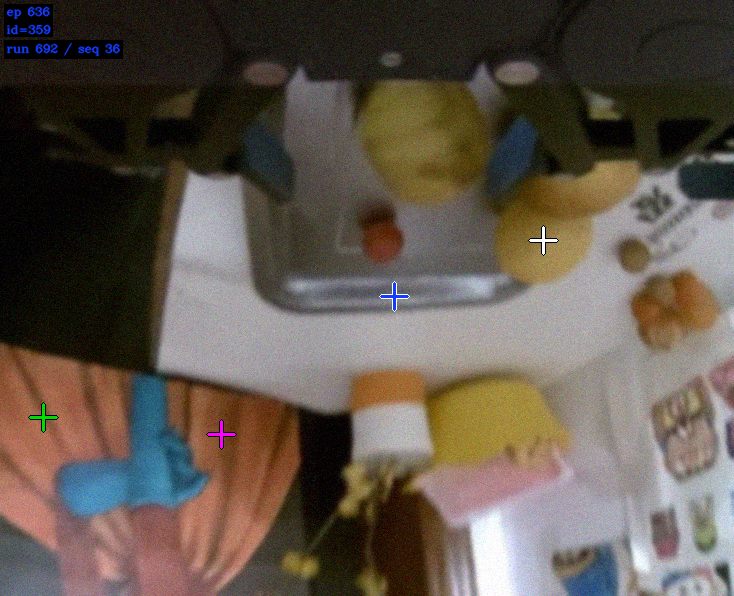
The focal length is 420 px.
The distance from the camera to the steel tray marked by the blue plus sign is 309 millimeters.
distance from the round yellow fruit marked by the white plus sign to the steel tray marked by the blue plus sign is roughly 123 millimeters
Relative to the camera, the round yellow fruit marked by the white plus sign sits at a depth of 216 millimeters.
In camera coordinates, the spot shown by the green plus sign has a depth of 526 millimeters.
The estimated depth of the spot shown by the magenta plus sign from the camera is 673 millimeters.
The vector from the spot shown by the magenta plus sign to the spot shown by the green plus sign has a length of 317 millimeters.
